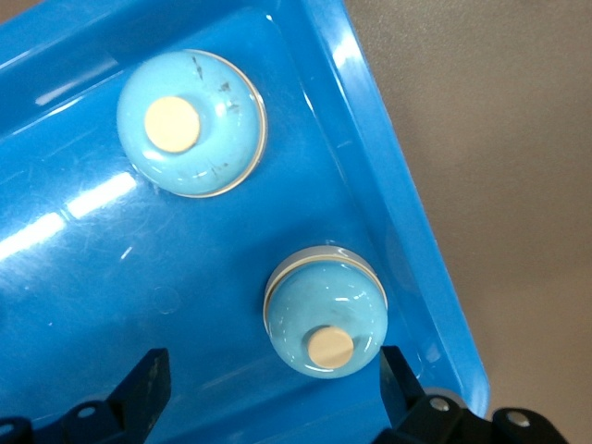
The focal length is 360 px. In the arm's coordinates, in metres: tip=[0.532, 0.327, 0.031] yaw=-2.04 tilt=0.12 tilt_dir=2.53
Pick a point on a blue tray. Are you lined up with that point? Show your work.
Blue tray: pixel (116, 277)
Where the gripper would land: (275, 350)
Offset right in the picture ~ -0.086 m
Offset up in the picture ~ 0.025 m
Picture right, in the arm's axes = (cos(yaw), sin(yaw)) = (cos(-2.04), sin(-2.04)) = (-0.452, -0.892)
Picture up, in the arm's axes = (-sin(yaw), cos(yaw)) = (0.892, -0.452)
Move = offset right * picture right + offset up * picture up = -0.086 * (-0.452, -0.892) + 0.025 * (0.892, -0.452) = (0.061, 0.065) m
Target = tip + move = (0.532, 0.327) + (0.061, 0.065) = (0.593, 0.392) m
Length of the move = sqrt(0.061**2 + 0.065**2) = 0.089 m
Lined up (within 0.02 m)? 0.089 >= 0.02, so no
